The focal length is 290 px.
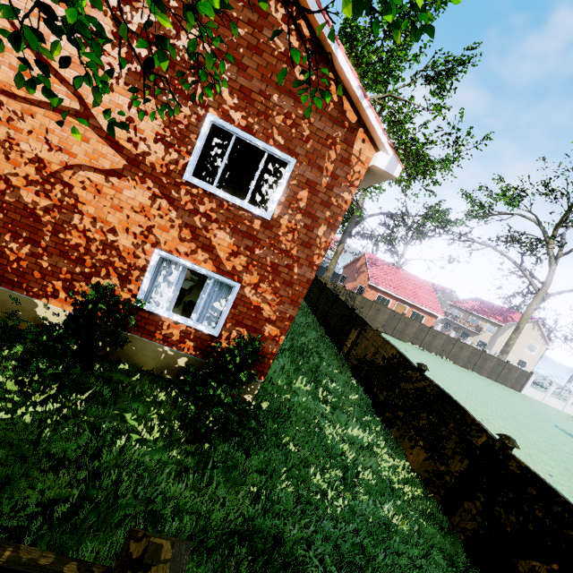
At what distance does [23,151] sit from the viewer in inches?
221

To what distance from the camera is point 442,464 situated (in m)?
7.07

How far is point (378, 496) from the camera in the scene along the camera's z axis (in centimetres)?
639

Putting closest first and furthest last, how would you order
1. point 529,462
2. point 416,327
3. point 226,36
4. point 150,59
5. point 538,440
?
1. point 150,59
2. point 226,36
3. point 529,462
4. point 538,440
5. point 416,327

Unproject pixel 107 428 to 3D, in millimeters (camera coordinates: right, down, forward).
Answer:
(-3020, 2399, 4844)

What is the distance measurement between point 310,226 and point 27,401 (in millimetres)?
6133

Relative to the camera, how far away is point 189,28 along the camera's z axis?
10.00 feet

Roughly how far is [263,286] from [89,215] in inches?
155

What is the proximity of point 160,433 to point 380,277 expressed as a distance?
3250cm

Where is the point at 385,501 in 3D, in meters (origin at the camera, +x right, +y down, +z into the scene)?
(2.15, 4.68, 6.22)

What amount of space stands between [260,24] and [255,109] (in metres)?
1.50

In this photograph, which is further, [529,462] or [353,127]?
[529,462]

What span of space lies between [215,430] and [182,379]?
5.30 feet

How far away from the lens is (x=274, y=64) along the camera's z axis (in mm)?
5750

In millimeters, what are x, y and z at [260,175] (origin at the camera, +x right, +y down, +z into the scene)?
(-583, -2461, 6324)

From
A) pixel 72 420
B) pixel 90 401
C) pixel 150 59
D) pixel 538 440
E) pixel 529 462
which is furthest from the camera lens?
pixel 538 440

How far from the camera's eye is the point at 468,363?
29.3 meters

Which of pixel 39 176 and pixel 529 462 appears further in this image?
pixel 529 462

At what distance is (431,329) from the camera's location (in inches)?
1095

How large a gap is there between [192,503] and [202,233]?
490 centimetres

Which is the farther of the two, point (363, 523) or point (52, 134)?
point (52, 134)

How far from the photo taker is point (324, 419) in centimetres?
818

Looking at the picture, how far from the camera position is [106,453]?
4434mm
